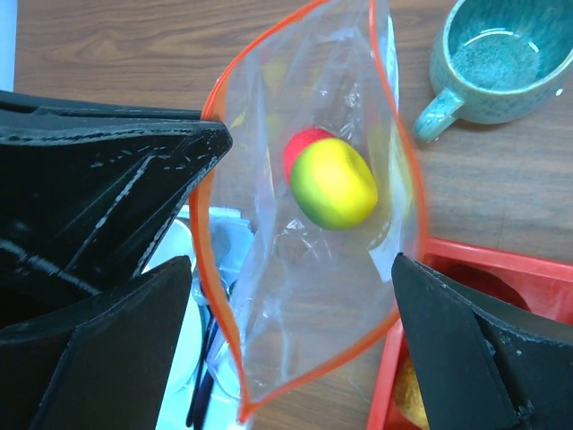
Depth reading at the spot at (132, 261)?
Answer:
4.9 in.
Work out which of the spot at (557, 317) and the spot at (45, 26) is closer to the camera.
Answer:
The spot at (557, 317).
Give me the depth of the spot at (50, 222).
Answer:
3.9 in.
